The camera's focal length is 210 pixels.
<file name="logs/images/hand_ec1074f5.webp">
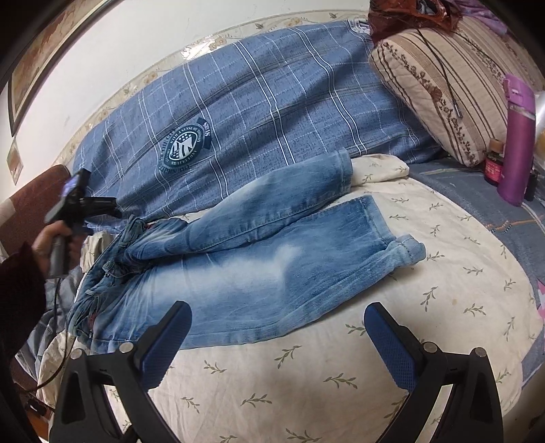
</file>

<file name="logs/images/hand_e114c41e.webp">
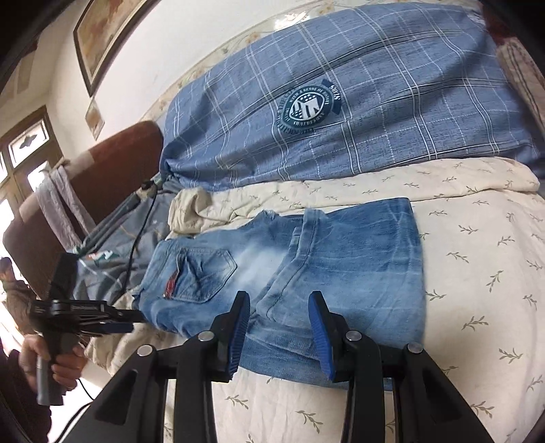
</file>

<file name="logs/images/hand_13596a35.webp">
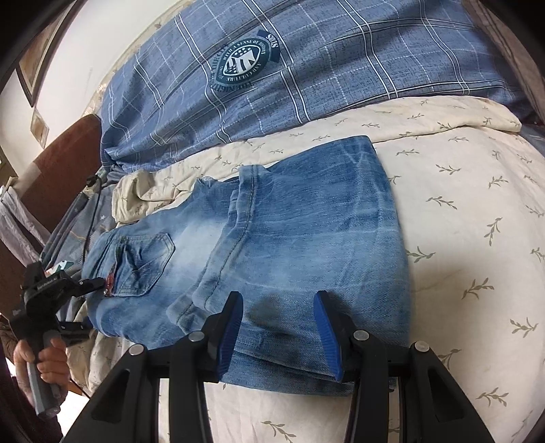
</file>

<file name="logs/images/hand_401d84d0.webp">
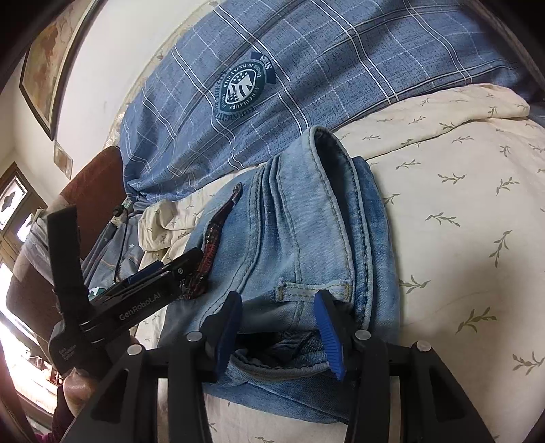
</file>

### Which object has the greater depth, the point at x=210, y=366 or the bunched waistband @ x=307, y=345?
the bunched waistband @ x=307, y=345

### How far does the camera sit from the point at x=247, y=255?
6.2 inches

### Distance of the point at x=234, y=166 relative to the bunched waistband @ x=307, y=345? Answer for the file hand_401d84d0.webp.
15.0 inches

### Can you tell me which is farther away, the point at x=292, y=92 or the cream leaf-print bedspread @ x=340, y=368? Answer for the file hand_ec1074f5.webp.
the point at x=292, y=92

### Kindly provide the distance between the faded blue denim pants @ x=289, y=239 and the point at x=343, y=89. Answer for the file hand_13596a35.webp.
11.2 inches

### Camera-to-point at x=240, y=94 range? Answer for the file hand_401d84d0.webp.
12.5 inches

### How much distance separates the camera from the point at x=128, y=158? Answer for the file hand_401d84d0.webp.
19.3 inches

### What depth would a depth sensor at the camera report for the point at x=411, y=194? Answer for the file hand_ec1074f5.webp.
10.4 inches

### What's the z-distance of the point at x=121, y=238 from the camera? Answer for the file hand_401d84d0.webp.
19.6 inches

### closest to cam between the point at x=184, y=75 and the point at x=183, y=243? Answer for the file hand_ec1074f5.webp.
the point at x=183, y=243

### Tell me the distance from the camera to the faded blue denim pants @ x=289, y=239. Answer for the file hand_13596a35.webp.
6.3 inches

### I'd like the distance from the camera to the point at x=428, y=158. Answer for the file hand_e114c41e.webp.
11.1 inches

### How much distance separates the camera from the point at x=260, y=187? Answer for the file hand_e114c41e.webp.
19.5 inches

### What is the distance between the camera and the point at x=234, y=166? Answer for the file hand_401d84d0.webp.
16.2 inches

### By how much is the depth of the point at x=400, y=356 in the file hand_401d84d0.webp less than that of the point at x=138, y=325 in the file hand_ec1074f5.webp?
6.4 inches

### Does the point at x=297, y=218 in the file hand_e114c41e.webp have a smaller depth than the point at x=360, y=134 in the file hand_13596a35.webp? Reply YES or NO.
NO

